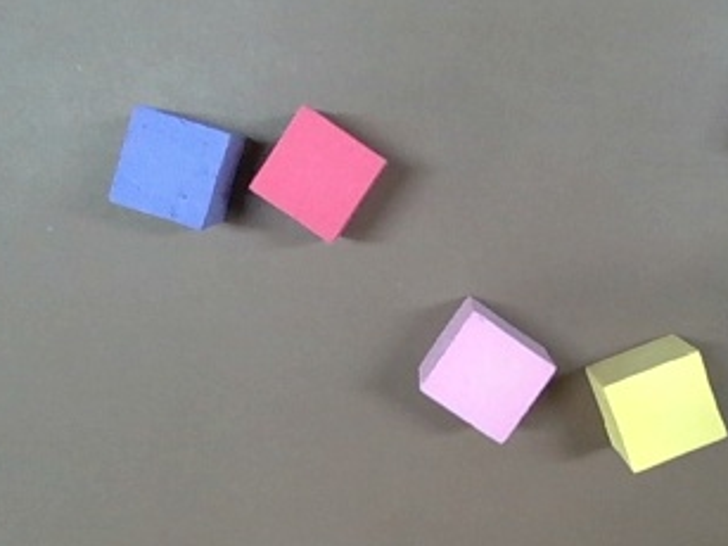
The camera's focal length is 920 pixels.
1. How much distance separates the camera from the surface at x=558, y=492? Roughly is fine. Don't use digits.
sixty-three centimetres
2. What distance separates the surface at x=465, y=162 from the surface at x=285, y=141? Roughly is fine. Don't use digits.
twelve centimetres
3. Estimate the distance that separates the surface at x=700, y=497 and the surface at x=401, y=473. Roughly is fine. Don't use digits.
twenty-one centimetres
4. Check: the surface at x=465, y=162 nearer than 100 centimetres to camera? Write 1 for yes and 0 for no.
1
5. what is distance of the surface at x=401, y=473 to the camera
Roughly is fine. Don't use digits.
sixty-three centimetres
